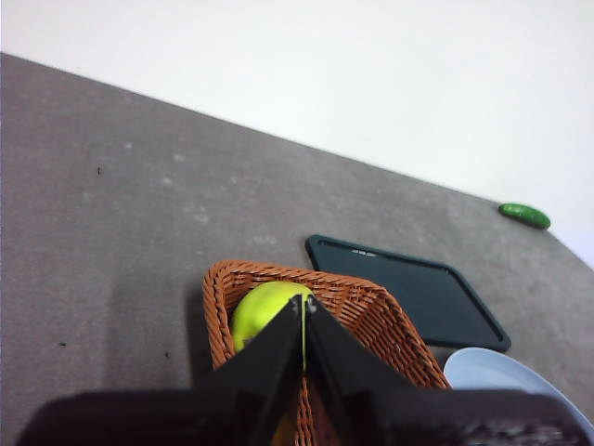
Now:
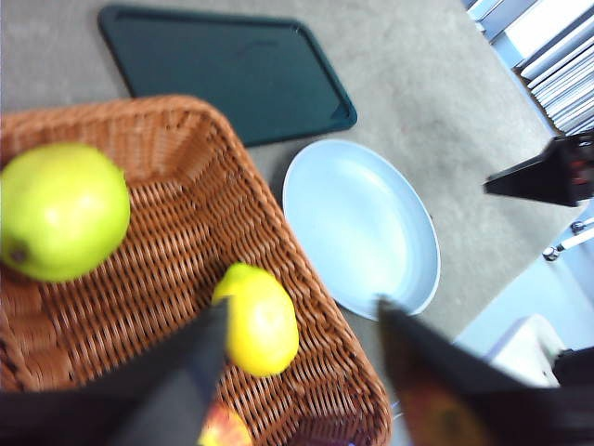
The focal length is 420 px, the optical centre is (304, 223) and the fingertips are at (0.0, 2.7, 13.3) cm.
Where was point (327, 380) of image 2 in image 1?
out of view
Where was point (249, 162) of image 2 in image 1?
[415, 332]
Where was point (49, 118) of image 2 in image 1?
[282, 270]
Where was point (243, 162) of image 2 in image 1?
[411, 331]
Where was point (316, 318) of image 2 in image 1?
out of view
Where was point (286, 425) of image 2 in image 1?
out of view
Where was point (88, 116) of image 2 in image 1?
[303, 276]
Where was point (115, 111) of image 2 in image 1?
[319, 278]
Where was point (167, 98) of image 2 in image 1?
[353, 279]
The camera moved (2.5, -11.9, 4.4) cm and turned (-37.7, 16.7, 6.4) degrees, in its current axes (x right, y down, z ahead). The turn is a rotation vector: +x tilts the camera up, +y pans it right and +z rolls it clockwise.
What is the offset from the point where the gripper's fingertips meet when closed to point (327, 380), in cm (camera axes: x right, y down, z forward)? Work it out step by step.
Match in image 1: out of view, so can't triangulate
Estimated depth ≈ 31.5 cm
Right of the camera = (x - centre x) × depth / focal length = (327 - 304) × 31.5 / 420 = 1.7 cm
Down from the camera = (y - centre y) × depth / focal length = (380 - 223) × 31.5 / 420 = 11.8 cm
Offset = (right, down, depth) - fingertips = (1.7, 11.8, 31.5) - (0.0, 2.7, 13.3) = (1.7, 9.1, 18.2) cm
Between the fingers? no
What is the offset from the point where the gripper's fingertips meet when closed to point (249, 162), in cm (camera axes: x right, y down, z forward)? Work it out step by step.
Match in image 1: (415, 332)
Lens distortion: small
Corrected for the turn = (415, 332) rotated by (37.7, -16.7, -6.4) degrees = (284, 36)
Disparity in y = 36 - 162 = -126 px
Pixels from centre = 36 - 223 = -187 px
Depth = (focal length × move down - pixels from centre × move ahead) / disparity = (420 × (-11.9) - (-187) × 4.4) / (-126) = (-4998 - (-822.8)) / (-126) = -4175.2 / (-126) = 33.1 cm
Right of the camera = (x - centre x) × depth / focal length = (249 - 304) × 33.1 / 420 = -4.3 cm
Down from the camera = (y - centre y) × depth / focal length = (162 - 223) × 33.1 / 420 = -4.8 cm
Offset = (right, down, depth) - fingertips = (-4.3, -4.8, 33.1) - (0.0, 2.7, 13.3) = (-4.3, -7.5, 19.8) cm
Between the fingers? no
